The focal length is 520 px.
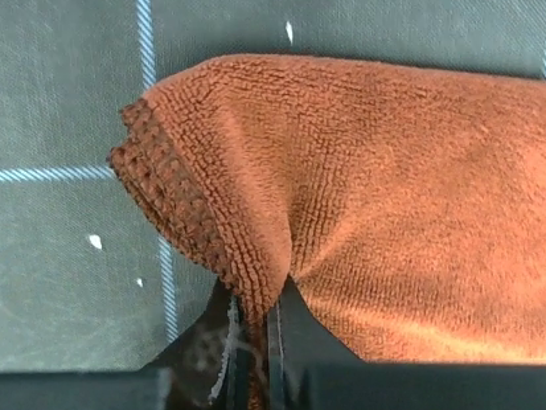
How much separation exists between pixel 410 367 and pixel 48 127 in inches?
4.89

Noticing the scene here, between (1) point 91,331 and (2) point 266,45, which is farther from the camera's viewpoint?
(1) point 91,331

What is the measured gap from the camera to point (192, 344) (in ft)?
0.30

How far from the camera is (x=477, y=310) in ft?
0.52

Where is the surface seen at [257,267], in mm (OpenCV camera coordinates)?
(-4, 15, 126)

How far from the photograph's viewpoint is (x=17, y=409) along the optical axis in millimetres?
32

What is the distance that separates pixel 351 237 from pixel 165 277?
55 millimetres

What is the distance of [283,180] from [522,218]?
0.07 m

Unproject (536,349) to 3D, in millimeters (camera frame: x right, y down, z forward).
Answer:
(84, 47, 164)

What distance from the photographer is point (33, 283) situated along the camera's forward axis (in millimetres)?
150

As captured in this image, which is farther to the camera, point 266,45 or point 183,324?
point 183,324

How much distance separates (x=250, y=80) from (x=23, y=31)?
2.20 inches

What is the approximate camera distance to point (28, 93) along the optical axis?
0.429ft

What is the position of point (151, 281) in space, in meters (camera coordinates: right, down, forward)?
(-0.036, 0.022, 0.152)

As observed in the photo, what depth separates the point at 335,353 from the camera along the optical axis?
0.287ft

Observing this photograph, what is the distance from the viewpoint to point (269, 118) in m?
0.13

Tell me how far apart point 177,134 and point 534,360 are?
0.13 meters

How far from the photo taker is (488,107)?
13.7 cm

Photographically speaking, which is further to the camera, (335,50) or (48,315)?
(48,315)

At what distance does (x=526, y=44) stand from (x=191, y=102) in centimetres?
8.7

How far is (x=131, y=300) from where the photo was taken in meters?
0.15
